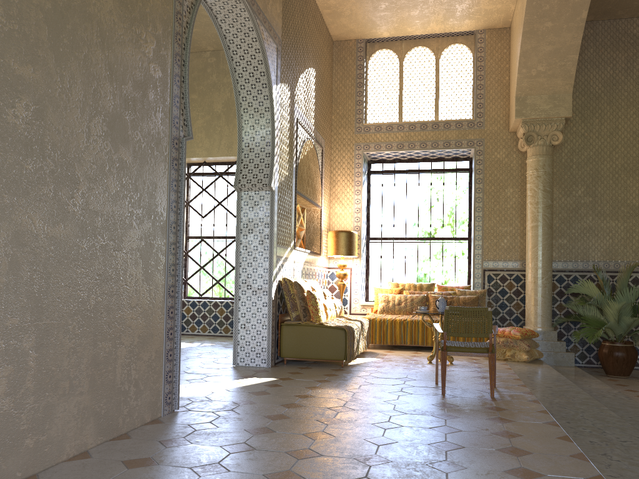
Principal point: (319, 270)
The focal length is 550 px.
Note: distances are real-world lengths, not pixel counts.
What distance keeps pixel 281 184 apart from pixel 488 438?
6.31 metres

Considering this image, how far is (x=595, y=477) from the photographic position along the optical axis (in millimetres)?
4307

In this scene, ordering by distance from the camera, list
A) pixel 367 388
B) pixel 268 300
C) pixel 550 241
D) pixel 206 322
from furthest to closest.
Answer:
pixel 206 322, pixel 550 241, pixel 268 300, pixel 367 388

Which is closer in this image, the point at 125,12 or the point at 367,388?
the point at 125,12

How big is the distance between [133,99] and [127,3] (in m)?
0.88

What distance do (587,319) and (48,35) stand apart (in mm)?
10649

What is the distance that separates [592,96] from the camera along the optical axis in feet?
43.6

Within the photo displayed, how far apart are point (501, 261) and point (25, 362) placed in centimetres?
1171

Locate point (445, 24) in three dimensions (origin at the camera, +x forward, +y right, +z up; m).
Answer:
(13.65, 3.11, 6.09)

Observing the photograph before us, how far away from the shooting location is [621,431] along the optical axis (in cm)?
574

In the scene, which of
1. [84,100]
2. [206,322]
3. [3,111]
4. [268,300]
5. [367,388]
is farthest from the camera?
[206,322]

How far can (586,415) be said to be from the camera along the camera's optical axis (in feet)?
21.2

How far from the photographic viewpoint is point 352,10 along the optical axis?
1309cm

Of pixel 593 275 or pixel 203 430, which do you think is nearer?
pixel 203 430

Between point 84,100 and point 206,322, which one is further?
point 206,322

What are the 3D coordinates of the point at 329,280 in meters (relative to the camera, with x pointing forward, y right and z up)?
(14.55, 0.27, -0.26)

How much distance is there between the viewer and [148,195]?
5.63 metres

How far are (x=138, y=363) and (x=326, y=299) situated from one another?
6.26m

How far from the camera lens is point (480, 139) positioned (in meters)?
13.8

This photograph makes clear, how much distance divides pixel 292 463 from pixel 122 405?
6.00ft

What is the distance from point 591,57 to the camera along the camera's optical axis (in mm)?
13321

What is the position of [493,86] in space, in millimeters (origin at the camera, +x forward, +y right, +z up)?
(13801, 4341, 4597)

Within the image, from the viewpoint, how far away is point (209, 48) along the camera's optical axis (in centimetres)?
1533
